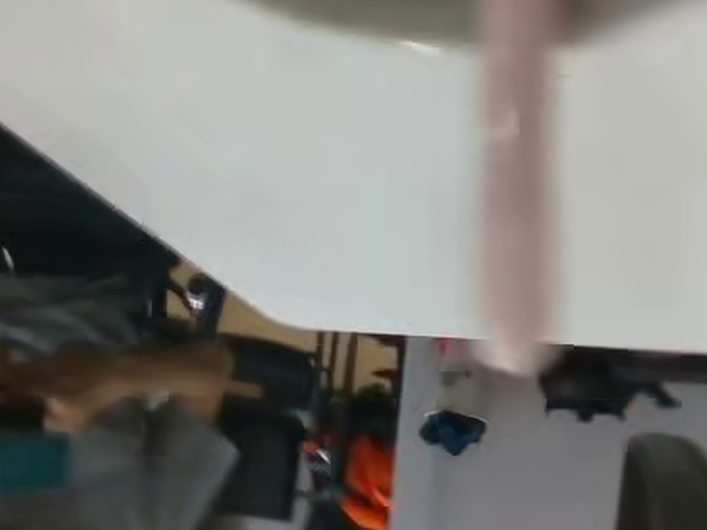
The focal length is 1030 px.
<question>Give the 3D distance separating the spot at (321, 465) and the spot at (191, 500). (Unit: m)</question>
<answer>~1.73 meters</answer>
<question>From the camera, how far is the spot at (569, 194)? (Unit: m)</question>
<answer>0.44 meters from the camera.</answer>
<question>Could you estimate how far the spot at (164, 390) is from the camera? (Unit: m)</question>
<answer>The camera is 1.45 meters from the spot at (164, 390).</answer>
<question>Please compare the spot at (54, 245) and the spot at (191, 500) and say which is nearer to the camera.</question>
<answer>The spot at (54, 245) is nearer the lens.</answer>
<question>Tell me the distance from the camera to the spot at (321, 465). (Unit: m)</question>
<answer>Depth: 3.18 meters.</answer>
<question>How far off is the spot at (259, 112) from whoever took this picture? (Unit: m)</question>
<answer>0.41 meters.</answer>
<question>distance camera the spot at (392, 407)
(Unit: m)</question>
<answer>Maybe 3.32 meters.</answer>
